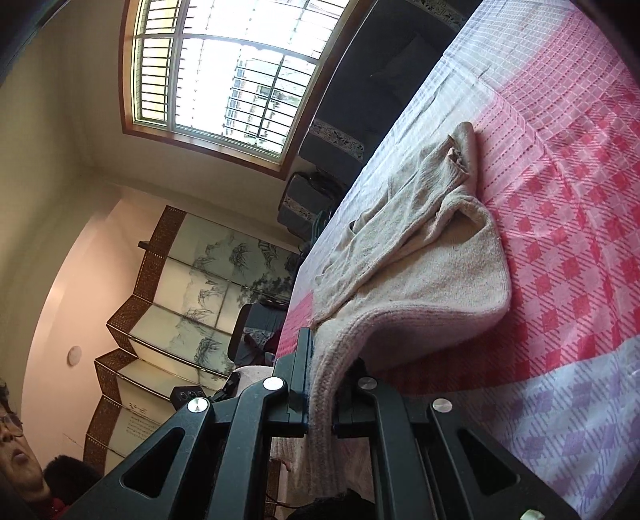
Work out which of the spot at <255, 137> and the spot at <390, 283> is closer to the camera.

The spot at <390, 283>.

Hey, which is nearer the camera, the spot at <193, 307> or the spot at <195, 148>?

The spot at <195, 148>.

I'd like the distance from the camera to the spot at <127, 358>.

1.74 meters.

I need to know which of the spot at <207, 215> and the spot at <396, 275> is farther from the camera.

The spot at <207, 215>.

